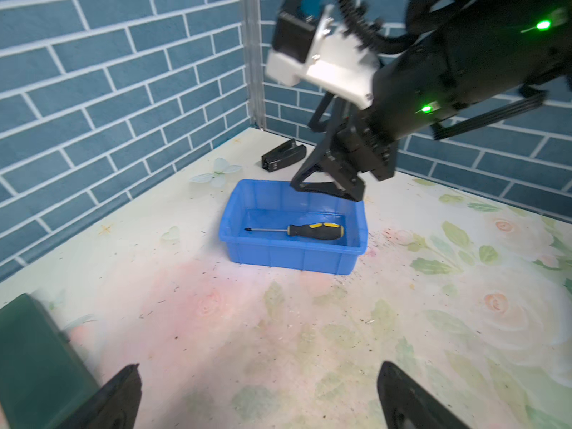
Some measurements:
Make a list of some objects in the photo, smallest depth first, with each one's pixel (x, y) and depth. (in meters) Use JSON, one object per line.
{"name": "black yellow screwdriver", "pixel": [328, 231], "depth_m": 0.366}
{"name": "blue plastic bin", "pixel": [255, 203], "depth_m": 0.437}

